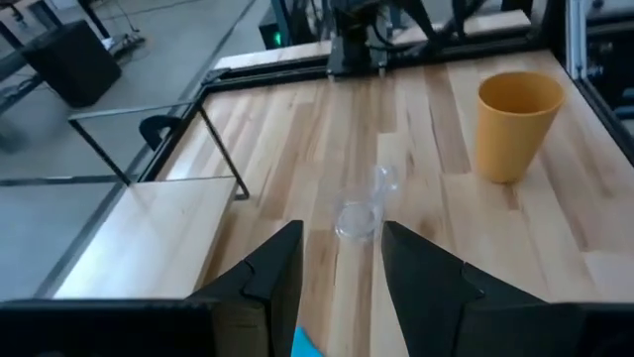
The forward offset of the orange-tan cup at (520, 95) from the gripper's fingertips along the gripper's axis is 12.1 in.
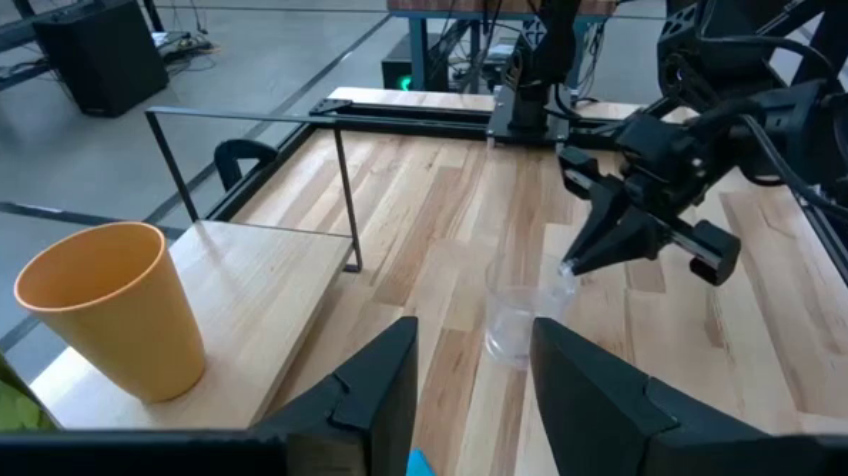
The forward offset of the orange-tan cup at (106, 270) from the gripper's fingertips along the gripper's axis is 8.2 in.
